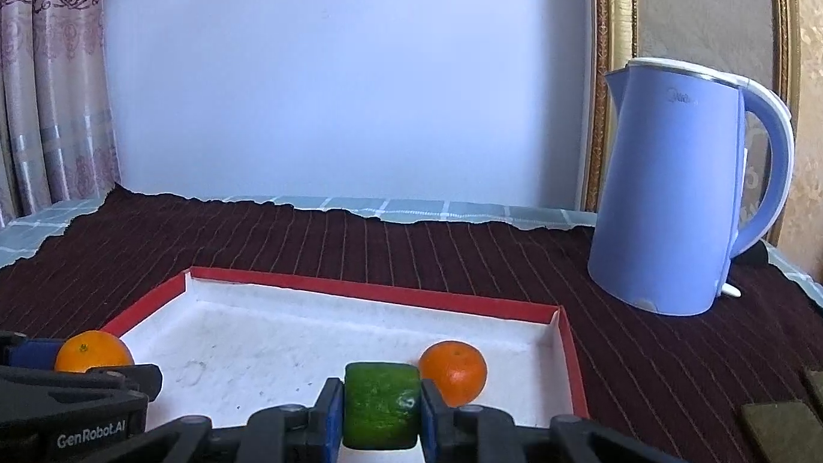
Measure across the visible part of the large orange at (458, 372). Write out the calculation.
Physical span ≈ 4.1 cm
Edges: (431, 345), (479, 394)
Span in pixels = √((479 − 431)² + (394 − 345)²) = 69 px
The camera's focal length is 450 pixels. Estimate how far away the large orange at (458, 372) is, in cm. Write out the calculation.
Distance = focal length × physical span / span in pixels = 450 × 4.1 / 69 = 26.7 cm
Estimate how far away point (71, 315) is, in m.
0.36
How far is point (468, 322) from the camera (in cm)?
32.0
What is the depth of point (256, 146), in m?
0.94
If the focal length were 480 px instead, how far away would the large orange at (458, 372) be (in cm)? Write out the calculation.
Distance = focal length × physical span / span in pixels = 480 × 4.1 / 69 = 28.5 cm
